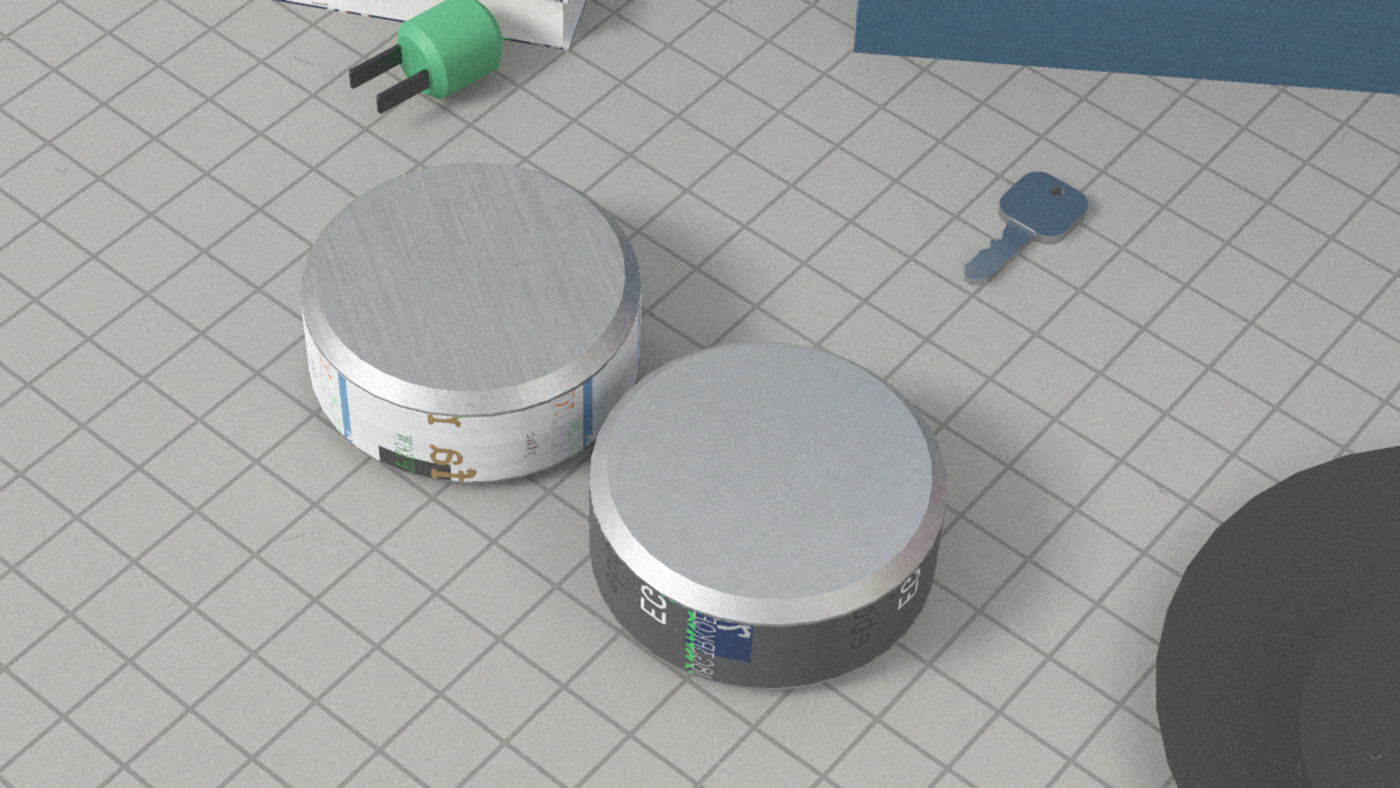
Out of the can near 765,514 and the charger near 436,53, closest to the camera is the can.
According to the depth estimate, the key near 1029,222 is 0.737 m from the camera.
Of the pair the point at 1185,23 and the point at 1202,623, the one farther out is the point at 1185,23.
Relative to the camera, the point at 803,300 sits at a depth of 0.720 m.
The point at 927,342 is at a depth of 0.712 m.
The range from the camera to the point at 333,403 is 0.674 m.
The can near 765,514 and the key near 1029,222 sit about 0.150 m from each other.
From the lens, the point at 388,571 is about 0.659 m away.
